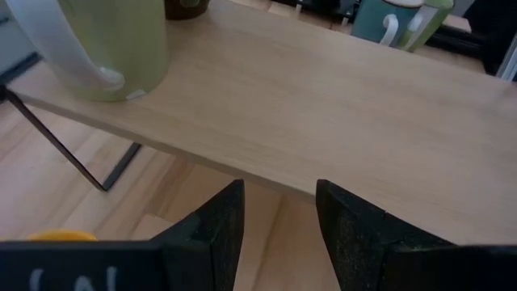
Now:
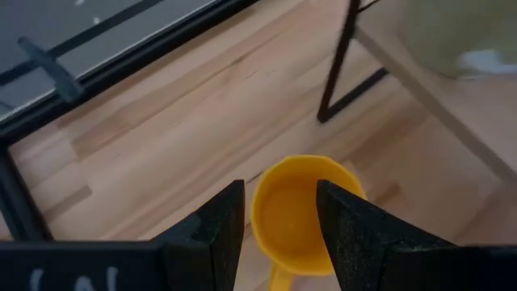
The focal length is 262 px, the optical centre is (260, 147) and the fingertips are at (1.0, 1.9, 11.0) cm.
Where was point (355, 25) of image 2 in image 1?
[11, 90]
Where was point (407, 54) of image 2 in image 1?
[71, 100]
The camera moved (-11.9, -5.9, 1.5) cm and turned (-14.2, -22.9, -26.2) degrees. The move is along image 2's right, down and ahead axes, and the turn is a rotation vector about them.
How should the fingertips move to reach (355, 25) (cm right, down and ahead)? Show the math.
In image 1: (11, 90)
Lens distortion: small
Corrected for the turn = (11, 90) rotated by (14.2, 22.9, 26.2) degrees = (196, -35)
Shift in x = 196 − 355 = -159 px
Pixels from centre = 196 − 260 = -64 px
Depth = (focal length × move right − pixels from centre × move ahead) / shift = (262 × (-11.9) − (-64) × 1.5) / (-159) = (-3117.8 − (-96)) / (-159) = -3021.8 / (-159) = 19.0 cm
Right of the camera ≈ 7.0 cm
Down from the camera ≈ -9.0 cm
From the fingertips = (right, down, depth) − fingertips = (7.0, -9.0, 19.0) − (1.0, 1.9, 11.0) = (6.0, -10.9, 8.0) cm
Between the fingers? no
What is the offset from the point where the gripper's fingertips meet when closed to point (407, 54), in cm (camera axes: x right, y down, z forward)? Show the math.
In image 1: (71, 100)
Lens distortion: small
Corrected for the turn = (71, 100) rotated by (14.2, 22.9, 26.2) degrees = (236, -10)
Shift in x = 236 − 407 = -171 px
Pixels from centre = 236 − 260 = -24 px
Depth = (focal length × move right − pixels from centre × move ahead) / shift = (262 × (-11.9) − (-24) × 1.5) / (-171) = (-3117.8 − (-36)) / (-171) = -3081.8 / (-171) = 18.0 cm
Right of the camera = (x − centre x) × depth / focal length = (407 − 260) × 18.0 / 262 = 10.1 cm
Down from the camera = (y − centre y) × depth / focal length = (54 − 147) × 18.0 / 262 = -6.4 cm
From the fingertips = (right, down, depth) − fingertips = (10.1, -6.4, 18.0) − (1.0, 1.9, 11.0) = (9.1, -8.3, 7.0) cm
Between the fingers? no
